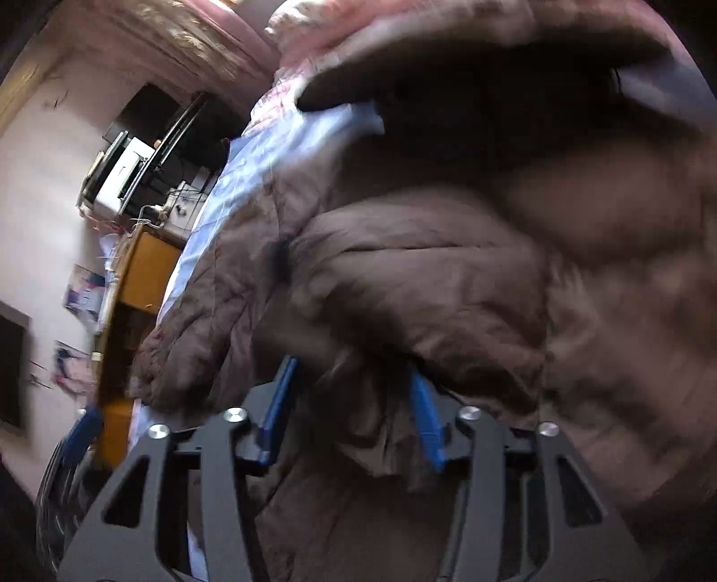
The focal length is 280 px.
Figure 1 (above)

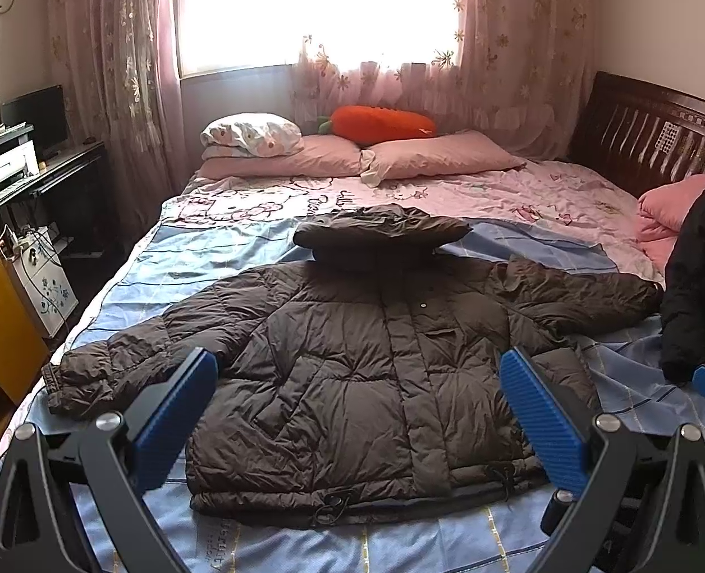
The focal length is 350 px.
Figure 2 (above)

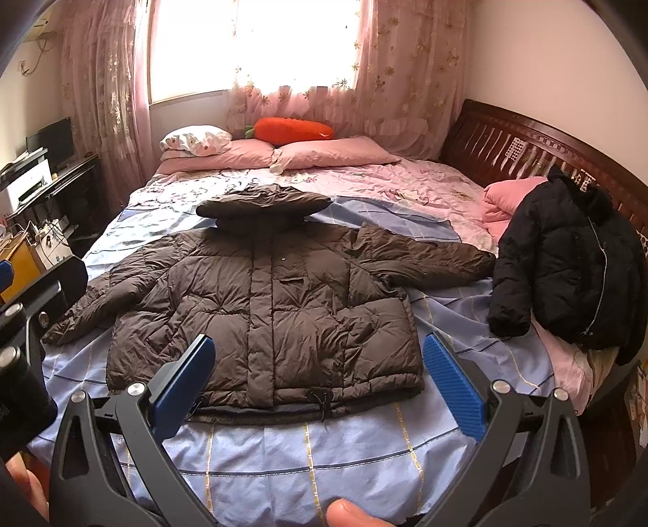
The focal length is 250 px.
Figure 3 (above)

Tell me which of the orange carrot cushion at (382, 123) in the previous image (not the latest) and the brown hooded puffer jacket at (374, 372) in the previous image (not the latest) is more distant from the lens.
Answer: The orange carrot cushion
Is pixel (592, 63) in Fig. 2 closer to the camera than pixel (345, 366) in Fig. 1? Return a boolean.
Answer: False
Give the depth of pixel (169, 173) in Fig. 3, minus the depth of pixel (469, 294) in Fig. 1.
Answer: 1038 millimeters
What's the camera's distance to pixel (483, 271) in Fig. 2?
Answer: About 718 millimeters
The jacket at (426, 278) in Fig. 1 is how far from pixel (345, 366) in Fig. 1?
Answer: About 47 millimeters
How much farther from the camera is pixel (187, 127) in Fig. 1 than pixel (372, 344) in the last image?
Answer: 687 millimeters
